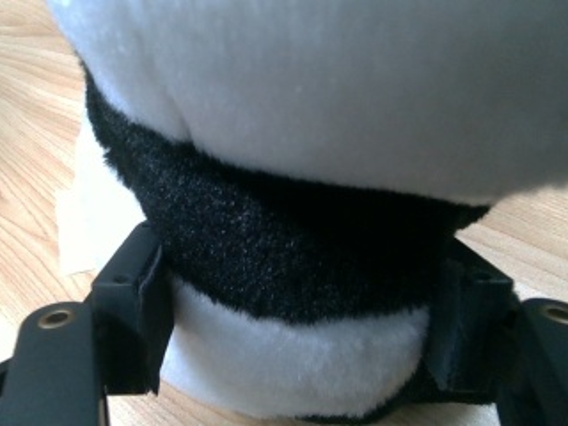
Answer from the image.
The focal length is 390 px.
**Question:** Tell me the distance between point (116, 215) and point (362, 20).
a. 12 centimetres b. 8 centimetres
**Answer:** b

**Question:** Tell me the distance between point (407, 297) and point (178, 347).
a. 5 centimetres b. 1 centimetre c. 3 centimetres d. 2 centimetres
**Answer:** a

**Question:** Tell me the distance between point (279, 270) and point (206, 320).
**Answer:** 2 centimetres

